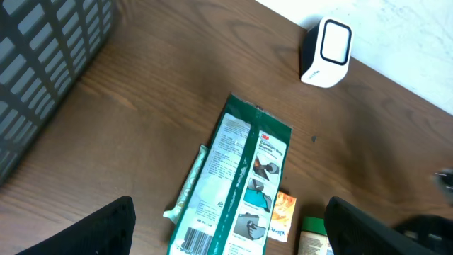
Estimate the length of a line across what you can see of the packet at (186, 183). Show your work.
Actual span ≈ 12.4 cm
Edges: (169, 218), (205, 147)
Apparent span = sqrt((205 - 169)^2 + (218 - 147)^2) = 80 px
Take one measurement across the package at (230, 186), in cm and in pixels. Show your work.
Actual span ≈ 12.9 cm
Edges: (199, 174), (273, 204)
Apparent span = sqrt((273 - 199)^2 + (204 - 174)^2) = 80 px
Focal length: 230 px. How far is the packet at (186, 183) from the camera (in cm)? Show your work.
Distance from the camera = focal length * actual span / apparent span = 230 * 12.4 / 80 = 35.6 cm
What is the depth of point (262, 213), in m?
0.35
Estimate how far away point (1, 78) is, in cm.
17.3
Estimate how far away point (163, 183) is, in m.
0.36
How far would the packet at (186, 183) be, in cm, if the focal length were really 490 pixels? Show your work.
Distance from the camera = focal length * actual span / apparent span = 490 * 12.4 / 80 = 76.0 cm
